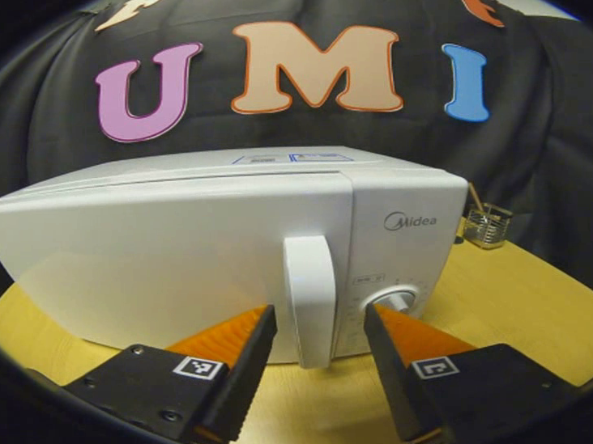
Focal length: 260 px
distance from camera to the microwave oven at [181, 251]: 13 cm.
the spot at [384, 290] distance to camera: 16 cm.
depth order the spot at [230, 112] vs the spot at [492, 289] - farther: The spot at [230, 112].
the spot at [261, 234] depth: 13 cm.
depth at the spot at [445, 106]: 49 cm.
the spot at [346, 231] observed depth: 14 cm.
